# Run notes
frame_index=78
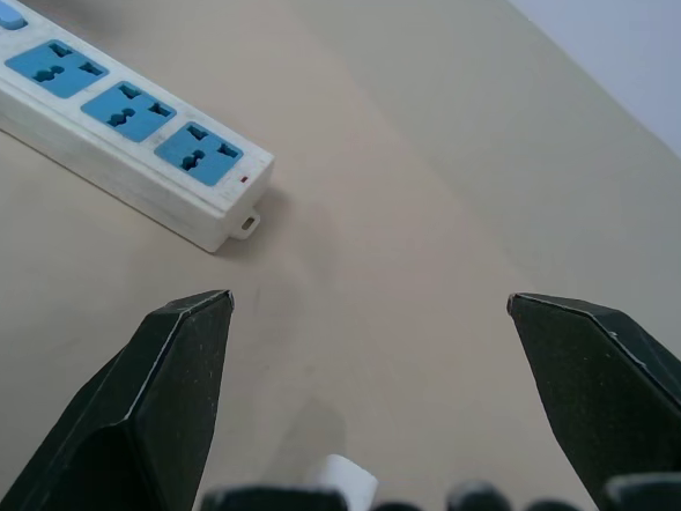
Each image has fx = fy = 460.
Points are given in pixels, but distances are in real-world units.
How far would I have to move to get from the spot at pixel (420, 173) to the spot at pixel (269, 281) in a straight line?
around 14.2 cm

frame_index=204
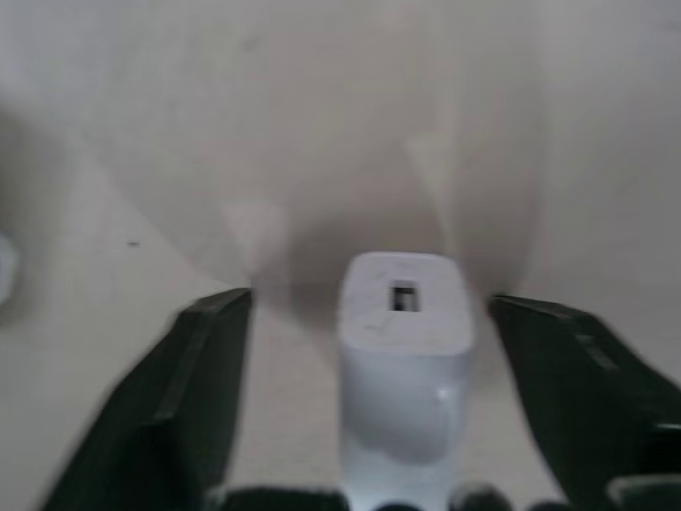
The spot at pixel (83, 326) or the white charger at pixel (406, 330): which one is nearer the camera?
the white charger at pixel (406, 330)

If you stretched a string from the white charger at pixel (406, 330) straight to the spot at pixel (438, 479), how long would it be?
around 2.9 cm

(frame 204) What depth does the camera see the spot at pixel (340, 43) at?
around 9.0 cm

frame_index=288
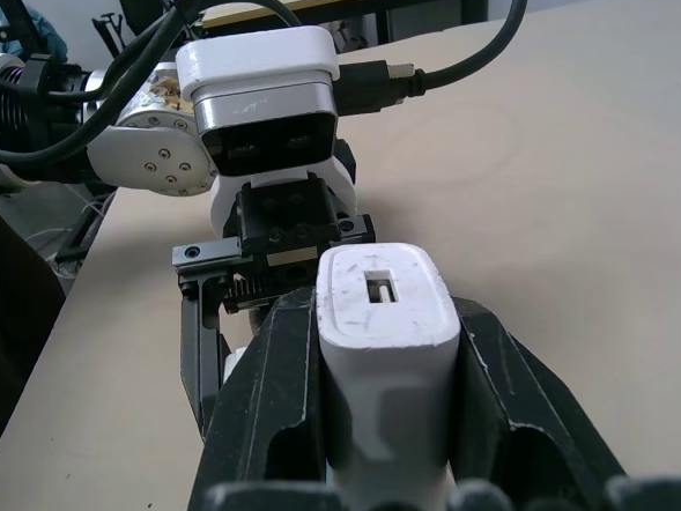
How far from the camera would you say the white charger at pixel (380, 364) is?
around 6.6 cm

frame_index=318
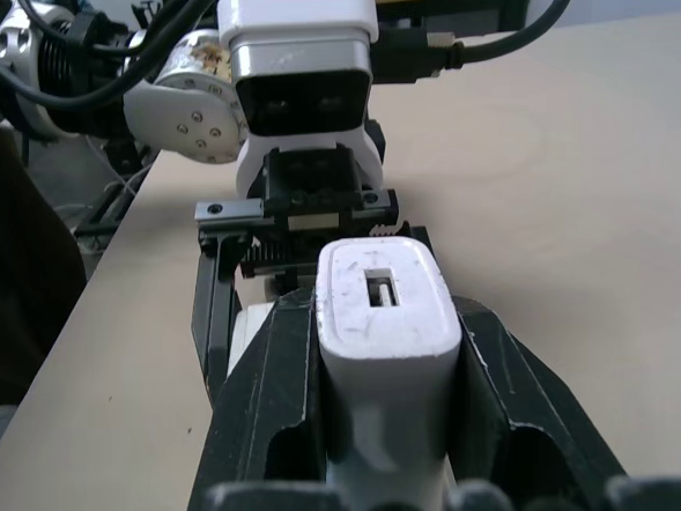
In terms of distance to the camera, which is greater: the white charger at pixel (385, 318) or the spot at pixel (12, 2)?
the spot at pixel (12, 2)

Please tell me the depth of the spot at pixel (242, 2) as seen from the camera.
around 13.3 cm

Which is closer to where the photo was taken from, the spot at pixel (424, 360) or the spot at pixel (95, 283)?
the spot at pixel (424, 360)

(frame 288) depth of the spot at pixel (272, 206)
around 17.1 cm

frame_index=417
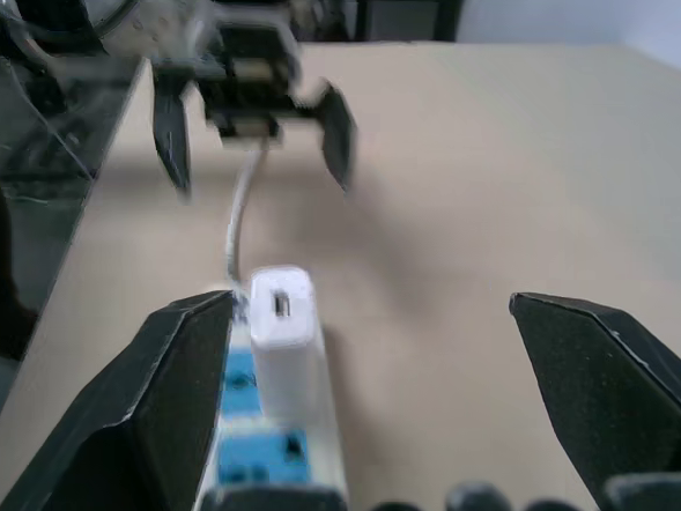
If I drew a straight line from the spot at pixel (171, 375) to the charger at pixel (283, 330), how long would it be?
around 11.1 cm

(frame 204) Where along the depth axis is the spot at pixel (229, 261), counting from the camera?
around 11.2 cm

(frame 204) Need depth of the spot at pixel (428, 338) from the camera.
around 7.9 cm

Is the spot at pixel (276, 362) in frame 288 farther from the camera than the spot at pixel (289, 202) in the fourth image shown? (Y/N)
N

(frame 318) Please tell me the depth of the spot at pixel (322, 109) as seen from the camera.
around 15.4 cm

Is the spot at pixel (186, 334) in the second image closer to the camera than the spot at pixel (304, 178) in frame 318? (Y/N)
Y

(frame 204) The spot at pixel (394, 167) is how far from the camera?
around 9.9 cm

